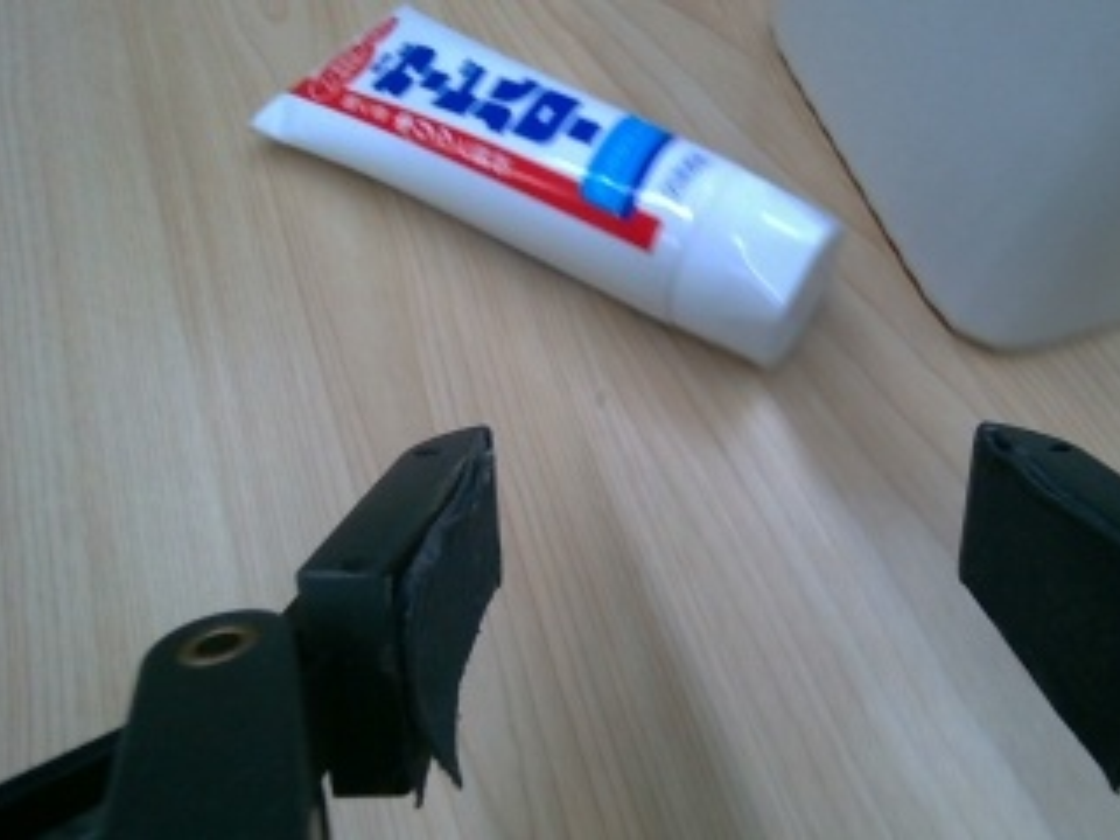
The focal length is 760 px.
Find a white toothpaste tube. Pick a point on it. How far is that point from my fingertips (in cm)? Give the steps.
Where the fingertips would meet: pixel (727, 464), depth ≈ 11.2 cm
White toothpaste tube: pixel (428, 113), depth ≈ 18.5 cm
Forward = object depth − fingertip depth = 18.5 − 11.2 = 7.3 cm
Right of the fingertips ≈ -6.7 cm
Down from the fingertips ≈ -8.1 cm
Distance = √(forward² + right² + down²) = √(7.3² + (-6.7)² + (-8.1)²) = 12.8 cm
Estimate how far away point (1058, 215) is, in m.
0.154
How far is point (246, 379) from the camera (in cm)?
17.7
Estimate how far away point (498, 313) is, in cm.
19.1
